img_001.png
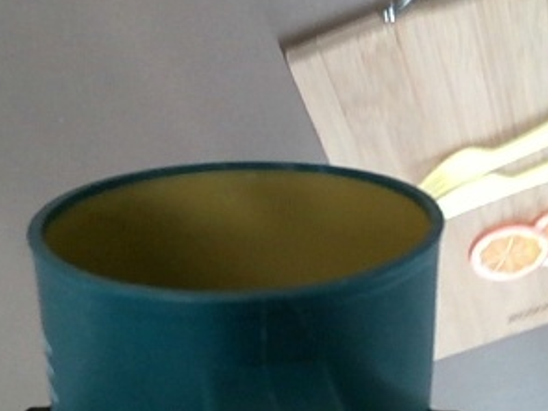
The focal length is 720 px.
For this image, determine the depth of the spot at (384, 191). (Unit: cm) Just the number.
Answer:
16
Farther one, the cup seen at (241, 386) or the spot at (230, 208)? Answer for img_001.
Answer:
spot at (230, 208)
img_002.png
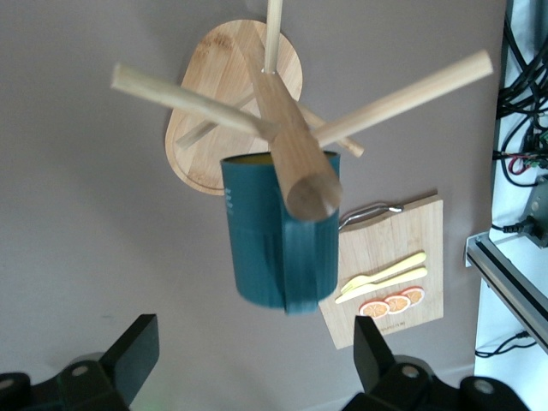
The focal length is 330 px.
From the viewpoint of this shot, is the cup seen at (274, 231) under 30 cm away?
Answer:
Yes.
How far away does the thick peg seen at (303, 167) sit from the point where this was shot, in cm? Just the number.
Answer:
13
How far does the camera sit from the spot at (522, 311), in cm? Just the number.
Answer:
49
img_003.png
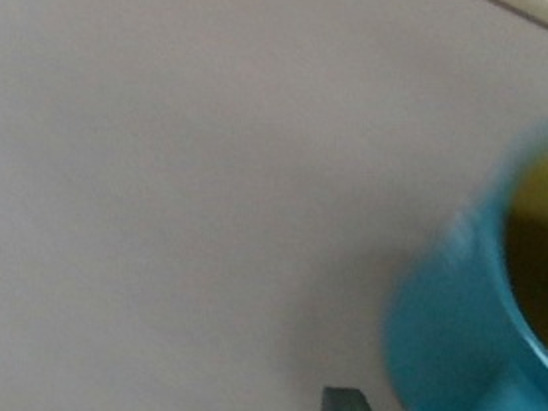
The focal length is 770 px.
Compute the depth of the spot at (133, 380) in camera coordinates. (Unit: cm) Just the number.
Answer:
26
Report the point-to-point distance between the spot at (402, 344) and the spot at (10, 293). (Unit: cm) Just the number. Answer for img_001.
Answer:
47
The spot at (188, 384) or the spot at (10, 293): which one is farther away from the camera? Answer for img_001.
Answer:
spot at (10, 293)
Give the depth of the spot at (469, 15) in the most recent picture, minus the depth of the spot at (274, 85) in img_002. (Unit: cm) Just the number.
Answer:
12
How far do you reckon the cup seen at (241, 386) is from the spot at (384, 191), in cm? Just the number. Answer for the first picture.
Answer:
7
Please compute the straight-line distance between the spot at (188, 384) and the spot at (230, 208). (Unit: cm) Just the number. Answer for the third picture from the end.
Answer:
7
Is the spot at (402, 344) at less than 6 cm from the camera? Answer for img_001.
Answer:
No.
